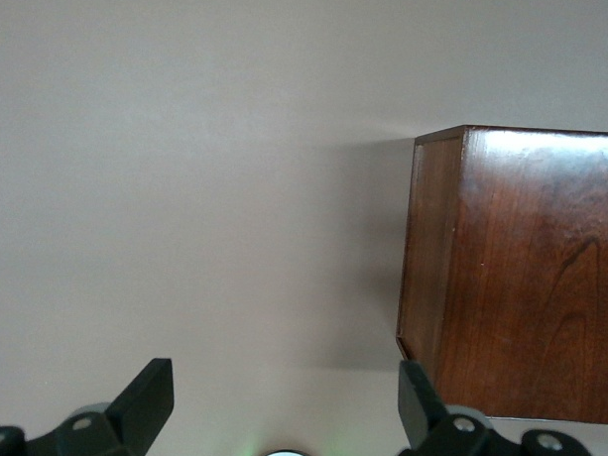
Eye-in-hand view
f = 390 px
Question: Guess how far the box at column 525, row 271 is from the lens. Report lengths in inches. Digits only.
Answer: 16.8

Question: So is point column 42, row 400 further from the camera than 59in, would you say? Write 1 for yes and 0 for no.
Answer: 0

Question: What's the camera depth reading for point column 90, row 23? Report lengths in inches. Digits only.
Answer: 23.6

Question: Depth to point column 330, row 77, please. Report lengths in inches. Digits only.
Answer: 23.7

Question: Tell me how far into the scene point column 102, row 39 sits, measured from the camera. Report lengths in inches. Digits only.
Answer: 23.8

